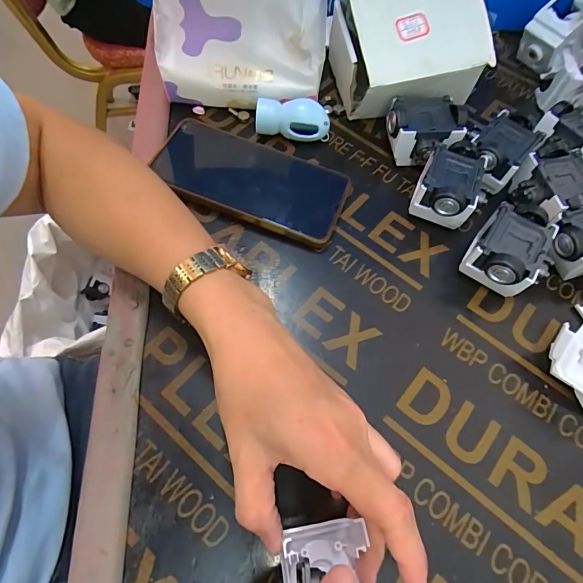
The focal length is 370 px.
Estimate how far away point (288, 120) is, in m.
0.33
